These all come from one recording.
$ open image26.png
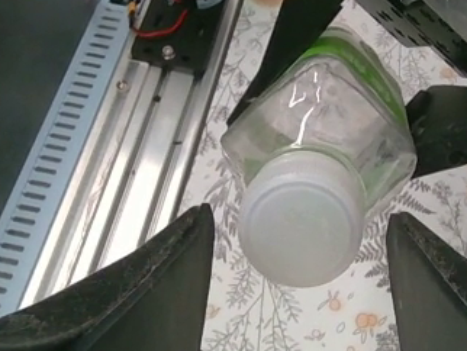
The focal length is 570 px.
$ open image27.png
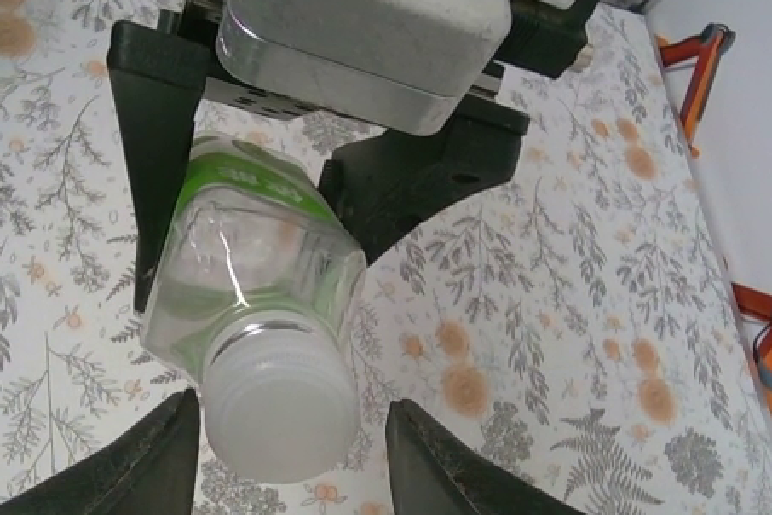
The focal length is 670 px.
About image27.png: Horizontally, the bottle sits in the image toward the left.
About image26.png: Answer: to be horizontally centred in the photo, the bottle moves left.
